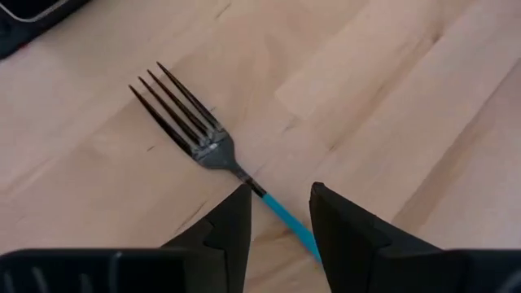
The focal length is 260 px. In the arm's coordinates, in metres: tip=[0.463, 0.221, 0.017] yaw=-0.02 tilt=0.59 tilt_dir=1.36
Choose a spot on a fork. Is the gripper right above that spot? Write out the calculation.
Fork: at (207, 146)
Spot straight below the gripper: (275, 195)
Offset right in the picture ≈ -0.033 m
Offset up in the picture ≈ 0.023 m
Picture right, in the arm's axes = (cos(yaw), sin(yaw)) = (cos(-0.02), sin(-0.02)) = (1.000, -0.020)
Picture up, in the arm's axes = (-sin(yaw), cos(yaw)) = (0.020, 1.000)
Move = offset right × picture right + offset up × picture up = -0.033 × (1.000, -0.020) + 0.023 × (0.020, 1.000) = (-0.033, 0.024) m
Target = tip + move = (0.463, 0.221) + (-0.033, 0.024) = (0.430, 0.245) m
Length of the move = √((-0.033)² + 0.024²) = 0.041 m
Lined up (within 0.02 m)? 0.041 ≥ 0.02, so no
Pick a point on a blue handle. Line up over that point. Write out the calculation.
Blue handle: at (304, 235)
Spot straight below the gripper: (275, 195)
Offset right in the picture ≈ 0.014 m
Offset up in the picture ≈ -0.019 m
Picture right, in the arm's axes = (cos(yaw), sin(yaw)) = (cos(-0.02), sin(-0.02)) = (1.000, -0.020)
Picture up, in the arm's axes = (-sin(yaw), cos(yaw)) = (0.020, 1.000)
Move = offset right × picture right + offset up × picture up = 0.014 × (1.000, -0.020) + (-0.019) × (0.020, 1.000) = (0.014, -0.019) m
Target = tip + move = (0.463, 0.221) + (0.014, -0.019) = (0.477, 0.202) m
Length of the move = √(0.014² + (-0.019)²) = 0.024 m
Lined up already (within 0.02 m)? 0.024 ≥ 0.02, so no
